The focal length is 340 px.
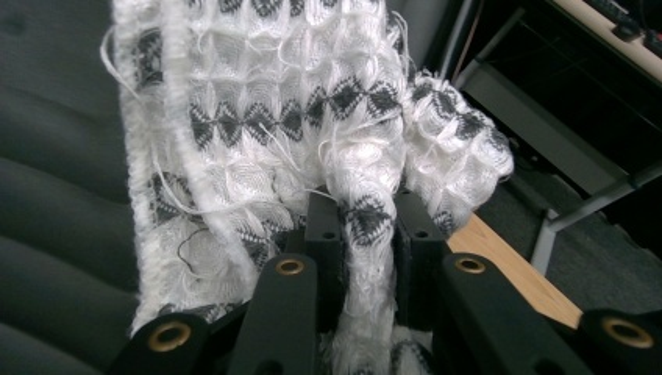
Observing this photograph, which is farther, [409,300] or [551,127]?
[551,127]

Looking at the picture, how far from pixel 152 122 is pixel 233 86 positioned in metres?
0.031

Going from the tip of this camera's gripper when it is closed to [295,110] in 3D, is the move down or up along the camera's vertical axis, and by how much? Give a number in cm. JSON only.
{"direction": "up", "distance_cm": 3.4}

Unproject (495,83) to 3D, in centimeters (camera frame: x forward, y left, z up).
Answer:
(141.9, -69.9, 44.2)

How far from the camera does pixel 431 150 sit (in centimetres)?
10.8

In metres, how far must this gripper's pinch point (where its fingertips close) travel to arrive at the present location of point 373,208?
0.027

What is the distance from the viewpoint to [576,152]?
1.361 metres

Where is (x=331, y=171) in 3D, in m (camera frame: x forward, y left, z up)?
(0.097, -0.001, 0.005)

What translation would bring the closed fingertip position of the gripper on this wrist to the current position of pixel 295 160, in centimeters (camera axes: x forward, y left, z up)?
(0.3, 2.0, 1.8)

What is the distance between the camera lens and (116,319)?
0.191m

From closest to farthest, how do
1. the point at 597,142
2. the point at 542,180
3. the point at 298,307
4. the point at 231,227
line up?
1. the point at 298,307
2. the point at 231,227
3. the point at 597,142
4. the point at 542,180

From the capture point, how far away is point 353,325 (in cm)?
8.0

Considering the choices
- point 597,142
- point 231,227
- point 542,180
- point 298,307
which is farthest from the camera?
point 542,180

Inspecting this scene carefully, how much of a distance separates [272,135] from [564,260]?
1.718m

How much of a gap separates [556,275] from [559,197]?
1.649 ft

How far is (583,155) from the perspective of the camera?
1353 millimetres

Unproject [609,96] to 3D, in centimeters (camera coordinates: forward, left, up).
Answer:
(127.2, -106.0, 35.0)

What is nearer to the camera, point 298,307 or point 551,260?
point 298,307

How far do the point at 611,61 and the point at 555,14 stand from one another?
0.176m

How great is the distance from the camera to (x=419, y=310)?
0.080 metres

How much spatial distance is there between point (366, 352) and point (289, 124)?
7.3cm

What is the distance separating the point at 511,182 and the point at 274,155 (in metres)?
1.789

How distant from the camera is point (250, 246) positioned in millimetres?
106

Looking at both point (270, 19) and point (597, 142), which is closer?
point (270, 19)

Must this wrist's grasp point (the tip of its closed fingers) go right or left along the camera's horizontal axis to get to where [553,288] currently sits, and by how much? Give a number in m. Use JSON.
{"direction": "right", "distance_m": 0.231}

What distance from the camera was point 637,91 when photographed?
0.813 m

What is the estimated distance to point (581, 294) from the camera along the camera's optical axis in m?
1.371
